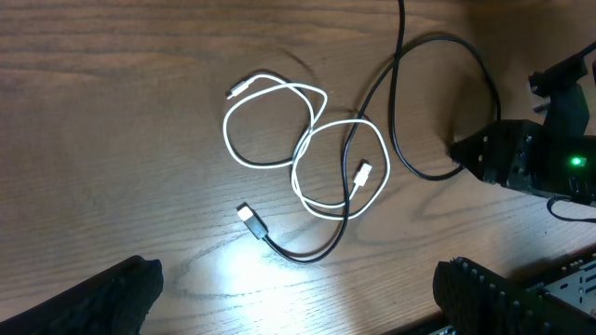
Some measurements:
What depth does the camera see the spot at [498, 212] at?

42.6cm.

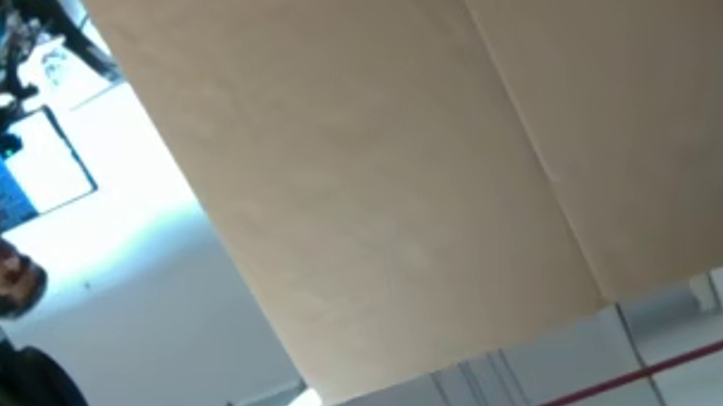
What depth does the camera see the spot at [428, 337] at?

101.6cm.

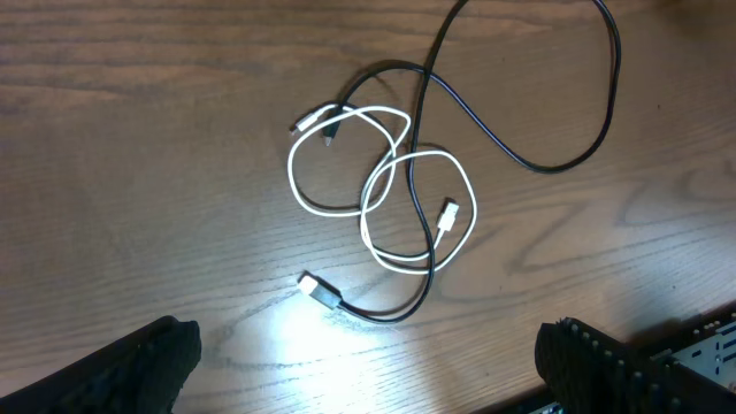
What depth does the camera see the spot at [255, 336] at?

32.2cm.

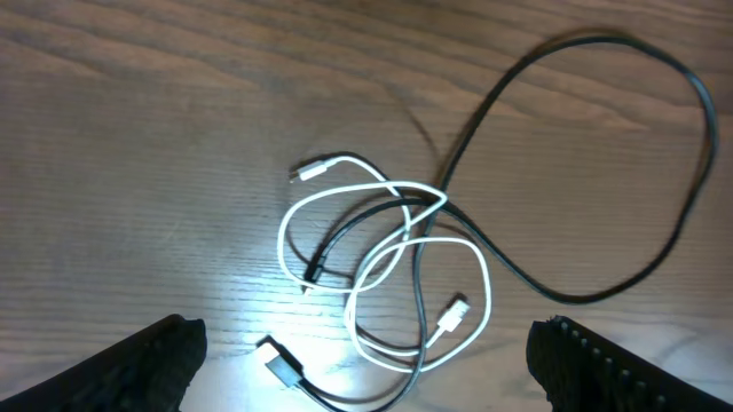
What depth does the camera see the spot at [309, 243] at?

25.6cm.

